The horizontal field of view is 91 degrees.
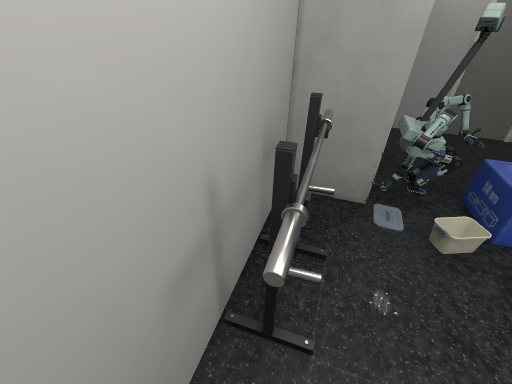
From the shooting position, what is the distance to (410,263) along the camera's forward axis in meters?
1.646

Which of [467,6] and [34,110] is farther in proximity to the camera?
[467,6]

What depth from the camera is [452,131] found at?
11.564 feet

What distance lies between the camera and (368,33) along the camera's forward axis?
5.033 ft

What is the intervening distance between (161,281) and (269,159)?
3.693ft

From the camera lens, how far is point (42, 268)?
1.258ft

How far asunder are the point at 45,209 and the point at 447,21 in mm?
4162

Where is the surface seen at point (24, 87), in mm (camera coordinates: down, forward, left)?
(-132, 316, 292)

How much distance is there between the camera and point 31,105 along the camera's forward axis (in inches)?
12.88

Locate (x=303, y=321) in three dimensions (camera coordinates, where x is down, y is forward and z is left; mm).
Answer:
(680, 1316, -249)

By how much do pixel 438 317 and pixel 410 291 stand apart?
171mm

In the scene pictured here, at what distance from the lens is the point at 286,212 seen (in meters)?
0.676

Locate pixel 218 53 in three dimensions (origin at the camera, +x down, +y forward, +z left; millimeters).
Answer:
(-418, 756, 113)

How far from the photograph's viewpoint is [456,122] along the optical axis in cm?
345.2

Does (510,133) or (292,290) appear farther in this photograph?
(510,133)

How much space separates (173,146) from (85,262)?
1.049 ft

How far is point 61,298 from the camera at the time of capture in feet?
1.391

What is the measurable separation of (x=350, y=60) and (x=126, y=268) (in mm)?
1747

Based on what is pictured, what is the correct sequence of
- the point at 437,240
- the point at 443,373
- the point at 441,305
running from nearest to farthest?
1. the point at 443,373
2. the point at 441,305
3. the point at 437,240

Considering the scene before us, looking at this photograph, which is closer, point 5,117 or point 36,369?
point 5,117

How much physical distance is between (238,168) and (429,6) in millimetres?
1410

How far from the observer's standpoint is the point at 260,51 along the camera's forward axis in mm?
1095

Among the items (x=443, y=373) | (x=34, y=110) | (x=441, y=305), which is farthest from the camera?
(x=441, y=305)
